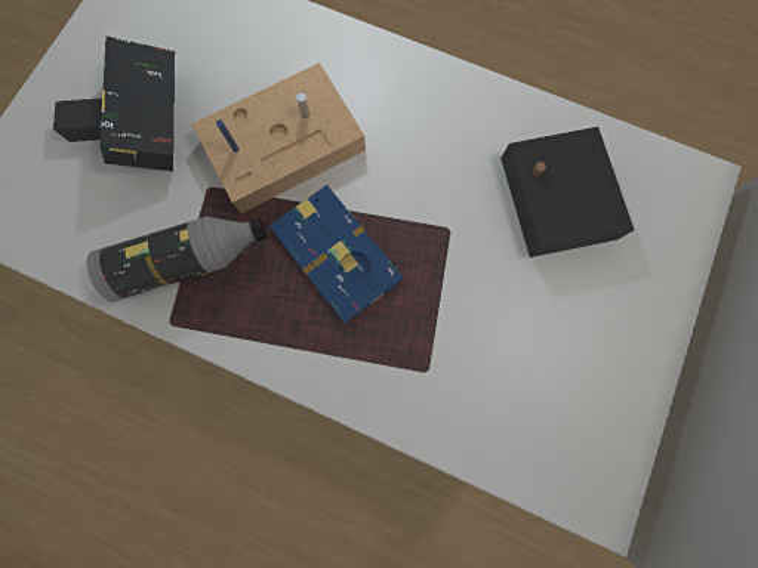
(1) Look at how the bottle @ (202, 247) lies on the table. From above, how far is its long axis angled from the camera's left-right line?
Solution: 18 degrees
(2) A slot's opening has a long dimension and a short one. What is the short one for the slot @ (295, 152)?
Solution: 2.8 cm
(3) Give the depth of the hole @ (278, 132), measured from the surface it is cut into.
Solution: 0.9 cm
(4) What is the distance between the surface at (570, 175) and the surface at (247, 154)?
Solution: 42.8 cm
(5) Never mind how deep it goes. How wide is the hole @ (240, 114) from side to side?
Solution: 2.0 cm
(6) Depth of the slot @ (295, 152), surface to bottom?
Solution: 0.4 cm
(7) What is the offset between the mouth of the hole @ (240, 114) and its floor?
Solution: 0.8 cm
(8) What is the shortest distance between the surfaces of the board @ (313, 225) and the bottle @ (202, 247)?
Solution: 1.1 cm
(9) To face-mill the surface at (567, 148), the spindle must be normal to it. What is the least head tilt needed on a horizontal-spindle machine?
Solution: 90 degrees
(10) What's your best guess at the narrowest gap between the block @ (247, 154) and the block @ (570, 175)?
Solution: 19.4 cm
